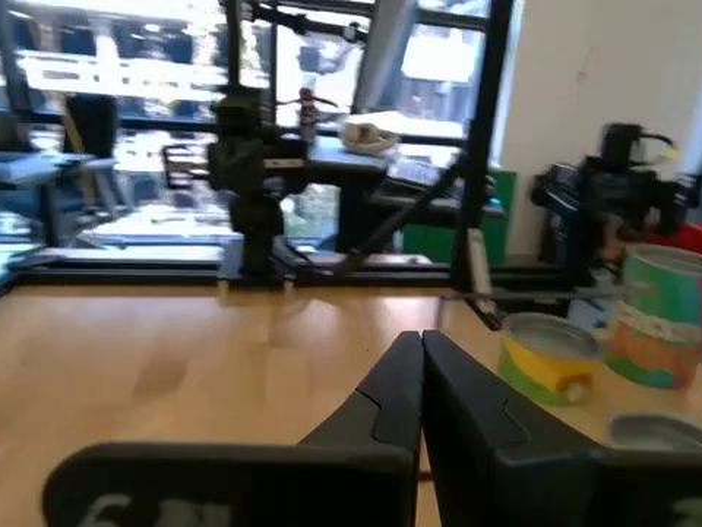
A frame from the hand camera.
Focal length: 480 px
Query: How far away does the spot at pixel (572, 371) sit from the point where this was shot?
Result: around 11.1 in
Query: How far away does the spot at pixel (419, 189) sit from the point where this was shot?
Result: around 49.6 in
Query: How far away does the spot at pixel (499, 28) sit from the point where this was shot?
Result: around 29.3 in
Query: How far away does the spot at pixel (180, 347) sit from the point where this was shot?
Result: around 24.1 in
Query: How far away does the spot at pixel (514, 412) sit from the point where this was shot?
Result: around 2.6 in
Query: How far away does the spot at pixel (506, 182) sit from the point where this was shot?
Result: around 126.1 in
